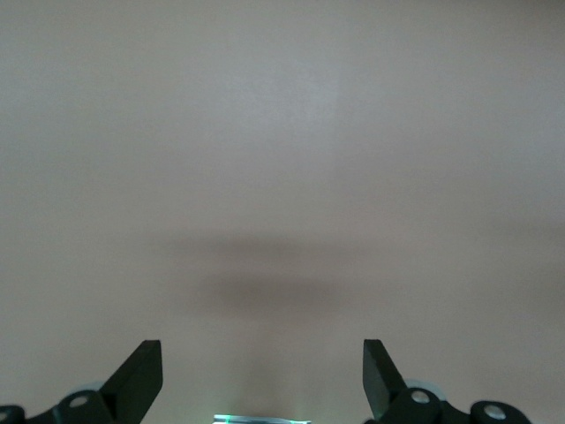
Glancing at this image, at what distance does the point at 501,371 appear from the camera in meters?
0.676

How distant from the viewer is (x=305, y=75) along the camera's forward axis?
57.4cm

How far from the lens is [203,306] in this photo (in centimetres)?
64.9

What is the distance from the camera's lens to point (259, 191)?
61.0 centimetres

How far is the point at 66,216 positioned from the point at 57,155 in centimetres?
10.9

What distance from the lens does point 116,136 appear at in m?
0.592

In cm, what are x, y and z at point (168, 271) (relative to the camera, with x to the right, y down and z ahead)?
(-21.8, 10.4, 63.6)

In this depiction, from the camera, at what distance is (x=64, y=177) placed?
0.604 metres

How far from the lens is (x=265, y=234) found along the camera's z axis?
62.4 centimetres

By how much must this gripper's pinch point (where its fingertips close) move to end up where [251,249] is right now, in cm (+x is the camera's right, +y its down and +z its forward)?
(-5.2, -0.1, 46.4)

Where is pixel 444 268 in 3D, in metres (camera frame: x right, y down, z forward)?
(0.298, 0.099, 0.637)

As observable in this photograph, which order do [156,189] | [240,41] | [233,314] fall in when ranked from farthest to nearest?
[233,314], [156,189], [240,41]

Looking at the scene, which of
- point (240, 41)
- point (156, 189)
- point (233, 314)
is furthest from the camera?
point (233, 314)

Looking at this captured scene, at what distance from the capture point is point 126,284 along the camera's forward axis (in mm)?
641

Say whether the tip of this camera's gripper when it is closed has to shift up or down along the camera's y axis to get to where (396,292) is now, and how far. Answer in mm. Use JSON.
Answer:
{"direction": "down", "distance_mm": 83}

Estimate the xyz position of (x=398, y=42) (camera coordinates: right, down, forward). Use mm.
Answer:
(188, -288, 565)

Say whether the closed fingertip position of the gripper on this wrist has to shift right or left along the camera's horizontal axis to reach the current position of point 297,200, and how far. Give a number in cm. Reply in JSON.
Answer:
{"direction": "right", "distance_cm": 3.3}

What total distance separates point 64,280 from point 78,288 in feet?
0.097

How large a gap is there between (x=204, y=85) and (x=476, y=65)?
0.460 m

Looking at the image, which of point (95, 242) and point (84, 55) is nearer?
point (84, 55)

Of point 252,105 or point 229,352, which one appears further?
point 229,352

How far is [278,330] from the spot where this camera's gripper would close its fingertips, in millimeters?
519

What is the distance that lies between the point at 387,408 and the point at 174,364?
2.158 ft

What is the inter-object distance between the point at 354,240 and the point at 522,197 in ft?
1.024

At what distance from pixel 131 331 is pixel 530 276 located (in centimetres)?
76.9

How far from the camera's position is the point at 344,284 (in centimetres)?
64.2

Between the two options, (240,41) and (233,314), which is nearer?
(240,41)
